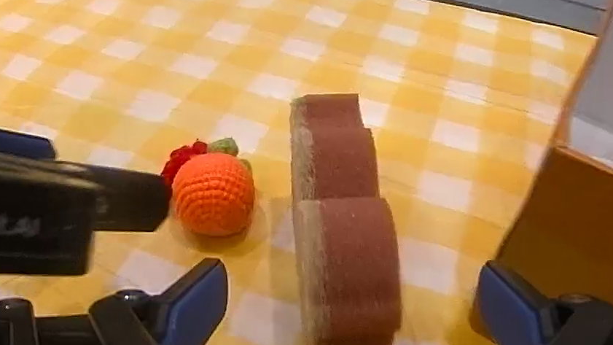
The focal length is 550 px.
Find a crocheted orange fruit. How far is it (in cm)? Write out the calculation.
Position in the image: (211, 186)
Edges: (213, 153), (213, 235)
Size in the image = 235 − 153 = 82 px
Actual size ≈ 4.0 cm
Distance = focal length × actual size / size in the image = 550 × 4.0 / 82 = 26.8 cm
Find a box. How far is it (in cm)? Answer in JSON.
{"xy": [595, 232], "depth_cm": 17.7}
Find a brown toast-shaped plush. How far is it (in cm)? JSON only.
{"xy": [345, 228], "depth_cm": 19.0}
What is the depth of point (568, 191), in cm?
17.5
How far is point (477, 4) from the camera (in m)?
1.481
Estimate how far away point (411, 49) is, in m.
0.428
